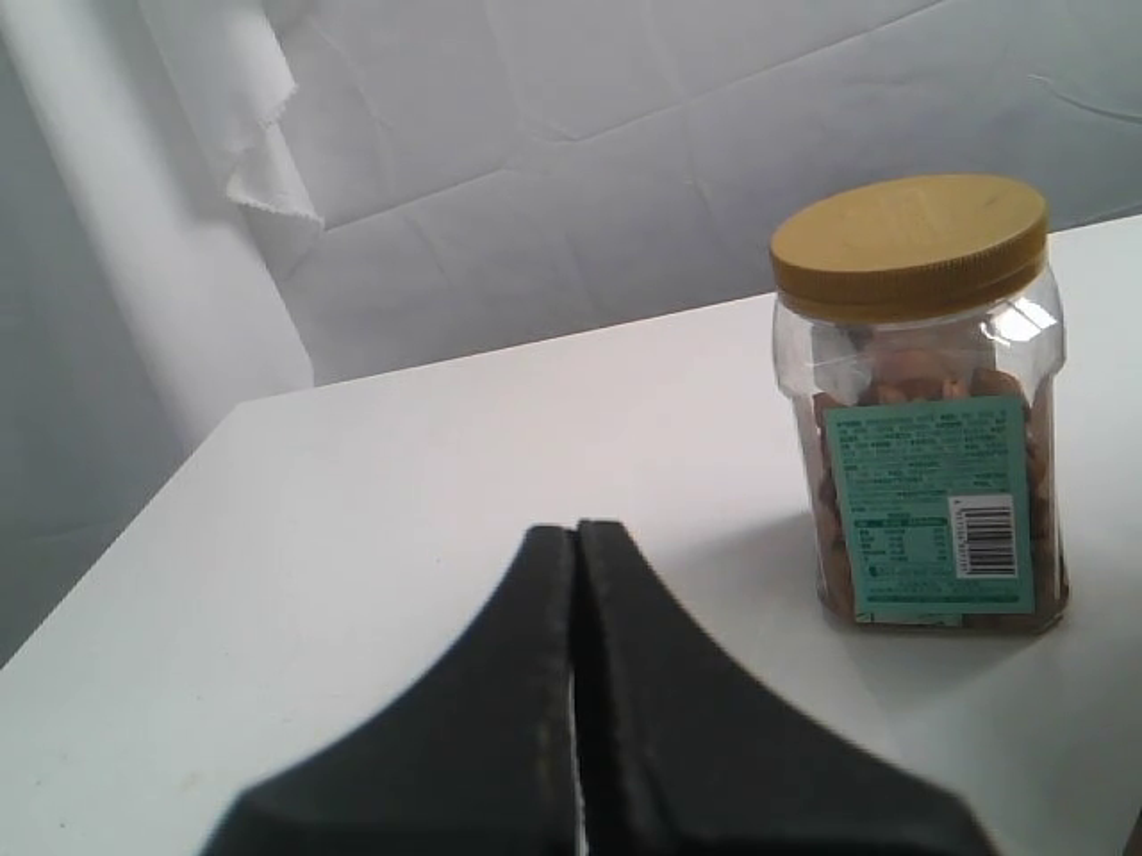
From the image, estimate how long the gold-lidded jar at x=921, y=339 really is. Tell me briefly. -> Around 16.7 cm, longest side.
